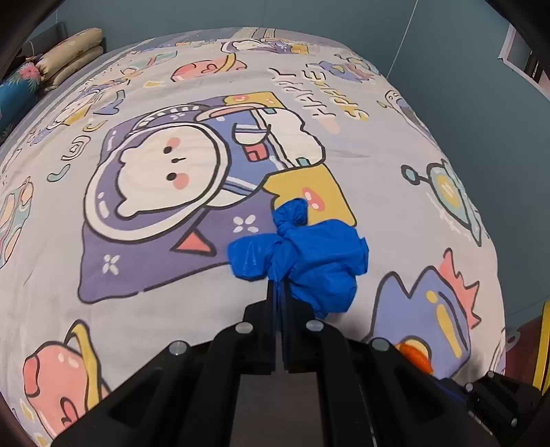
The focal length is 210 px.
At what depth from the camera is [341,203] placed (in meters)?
0.181

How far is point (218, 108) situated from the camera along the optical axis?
236mm

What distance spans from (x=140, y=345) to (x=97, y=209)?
0.134m

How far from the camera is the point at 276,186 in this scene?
0.181 m

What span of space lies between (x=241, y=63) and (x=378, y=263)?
1.481ft

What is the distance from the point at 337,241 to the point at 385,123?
268 mm

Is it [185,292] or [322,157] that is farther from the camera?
[322,157]

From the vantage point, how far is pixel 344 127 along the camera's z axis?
0.795 feet

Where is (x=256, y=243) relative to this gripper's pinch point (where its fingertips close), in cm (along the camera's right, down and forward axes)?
(-1.2, -2.8, 1.1)

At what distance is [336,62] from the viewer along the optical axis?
1.385 ft

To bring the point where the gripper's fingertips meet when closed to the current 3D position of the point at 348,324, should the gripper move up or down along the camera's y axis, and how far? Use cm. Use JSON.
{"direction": "down", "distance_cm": 2.9}

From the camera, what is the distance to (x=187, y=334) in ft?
0.382

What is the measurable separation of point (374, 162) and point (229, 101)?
20.7 cm

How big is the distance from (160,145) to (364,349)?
0.820ft

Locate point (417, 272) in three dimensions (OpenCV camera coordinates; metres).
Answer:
(0.127, 0.035, 0.157)

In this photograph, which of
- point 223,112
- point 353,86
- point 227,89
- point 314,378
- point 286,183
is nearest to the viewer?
point 314,378

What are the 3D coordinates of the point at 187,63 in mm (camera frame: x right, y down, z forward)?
(-203, -396, 340)

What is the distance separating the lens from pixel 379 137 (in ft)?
0.805

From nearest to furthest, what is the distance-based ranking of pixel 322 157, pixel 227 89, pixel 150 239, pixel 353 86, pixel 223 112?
1. pixel 150 239
2. pixel 322 157
3. pixel 223 112
4. pixel 227 89
5. pixel 353 86

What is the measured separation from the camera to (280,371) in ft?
0.371

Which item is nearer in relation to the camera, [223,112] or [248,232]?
[248,232]

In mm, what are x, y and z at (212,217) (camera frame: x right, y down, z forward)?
(-49, -13, 160)

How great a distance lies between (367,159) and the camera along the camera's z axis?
21.6 centimetres

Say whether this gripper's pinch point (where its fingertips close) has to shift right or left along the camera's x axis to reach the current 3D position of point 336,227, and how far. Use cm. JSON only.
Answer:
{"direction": "right", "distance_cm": 4.1}

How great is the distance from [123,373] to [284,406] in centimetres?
11.2

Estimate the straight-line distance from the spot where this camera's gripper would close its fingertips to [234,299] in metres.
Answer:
0.028

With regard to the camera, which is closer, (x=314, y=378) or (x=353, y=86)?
(x=314, y=378)
